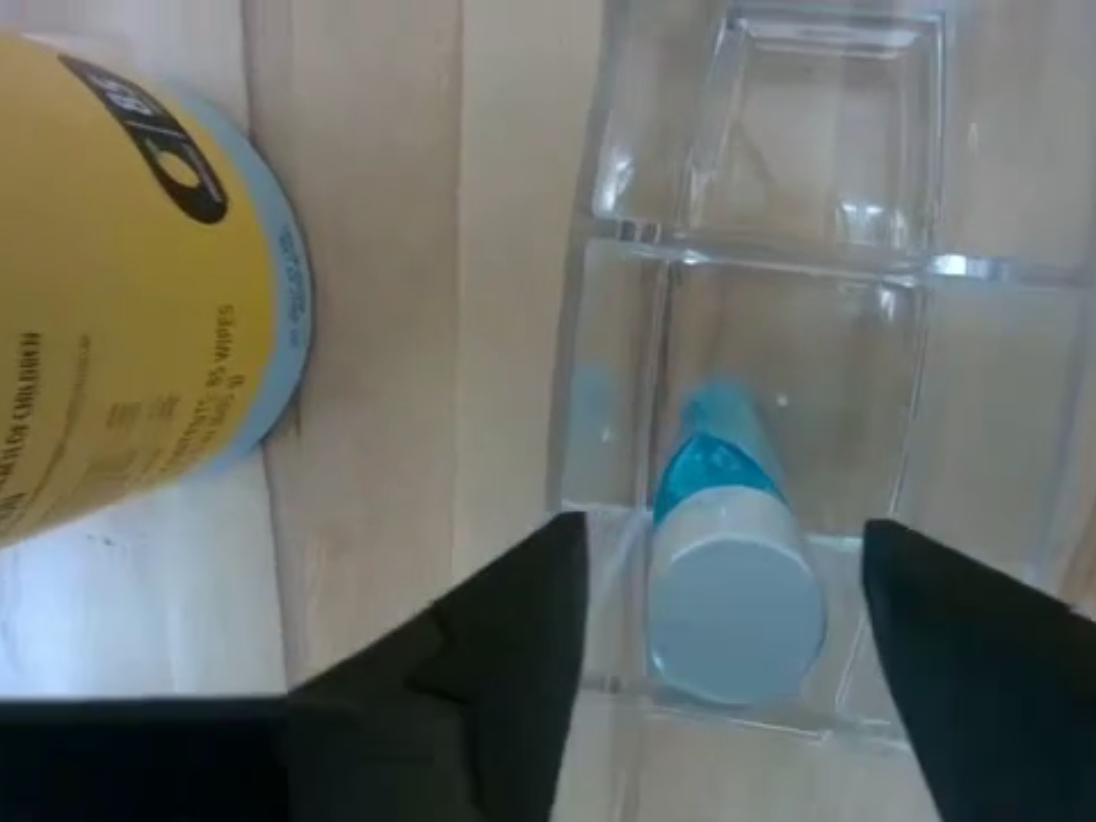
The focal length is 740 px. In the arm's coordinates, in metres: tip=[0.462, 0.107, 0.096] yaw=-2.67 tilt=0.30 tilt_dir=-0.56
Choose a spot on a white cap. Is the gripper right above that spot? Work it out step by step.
White cap: pixel (727, 569)
Where the gripper would land: (727, 547)
Gap right in the image ≈ 0.002 m
Gap up in the image ≈ 0.004 m
Image right, in the arm's axes = (cos(yaw), sin(yaw)) = (cos(-2.67), sin(-2.67)) = (-0.891, -0.454)
Image up, in the arm's axes = (-sin(yaw), cos(yaw)) = (0.454, -0.891)
Move = gap right × image right + gap up × image up = 0.002 × (-0.891, -0.454) + 0.004 × (0.454, -0.891) = (0.000, -0.004) m
New position = tip + move = (0.462, 0.107) + (0.000, -0.004) = (0.462, 0.103) m
Distance to move = √(0.000² + (-0.004)²) = 0.004 m
Lined up (within 0.02 m)? 0.004 < 0.02, so yes
